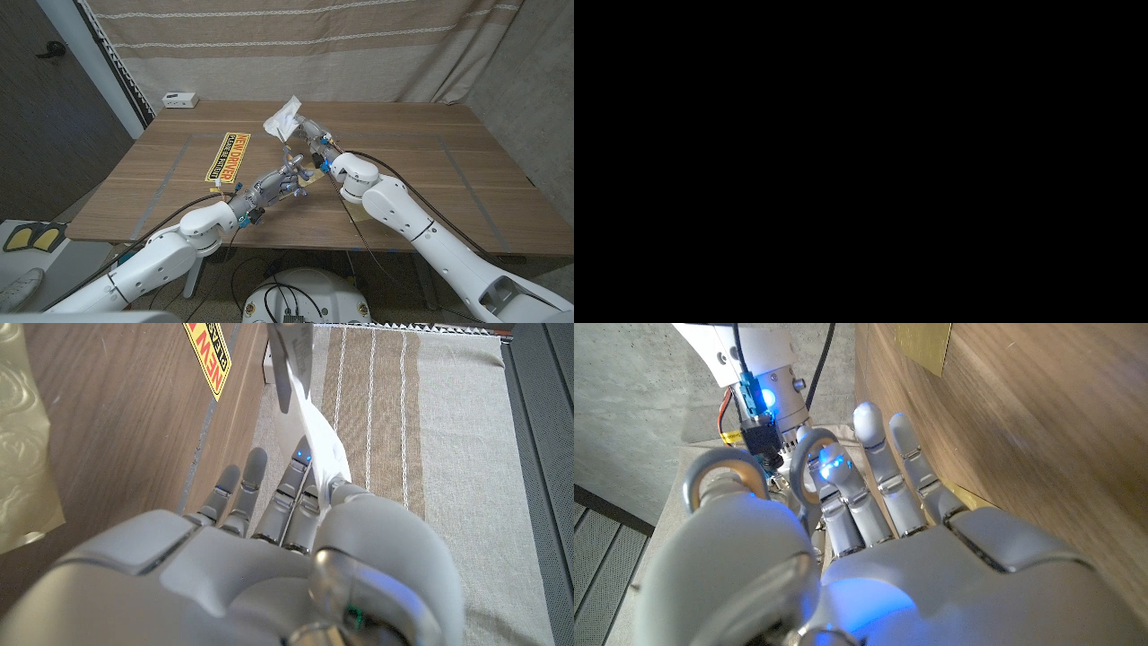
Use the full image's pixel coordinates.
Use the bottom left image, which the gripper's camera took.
From the viewpoint of this shot, is point x=489, y=436 under 37 inches away? Return a boolean. true
At what distance from the camera does point x=68, y=458 appear? 6.4 inches
Pick the farther one: point x=165, y=442 or point x=463, y=575. point x=463, y=575
please estimate depth for point x=349, y=448 24.9 inches
Measured from the camera, is point x=384, y=388 farther than point x=467, y=513? Return a boolean. true
Give me the direct distance from point x=165, y=442 to point x=463, y=575. 28.0 inches
